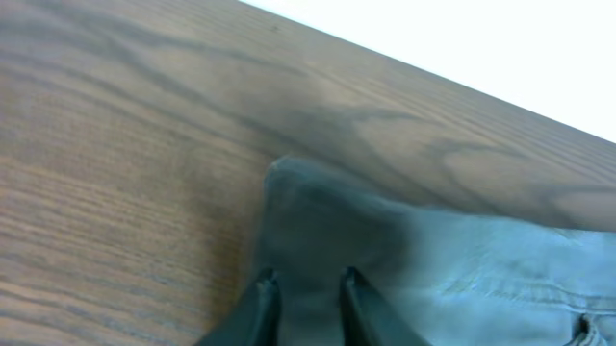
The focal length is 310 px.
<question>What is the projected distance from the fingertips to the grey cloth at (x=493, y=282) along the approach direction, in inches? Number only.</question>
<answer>4.1</answer>
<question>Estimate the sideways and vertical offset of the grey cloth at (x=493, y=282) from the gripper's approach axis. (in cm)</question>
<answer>right: 13.8, then down: 10.4</answer>
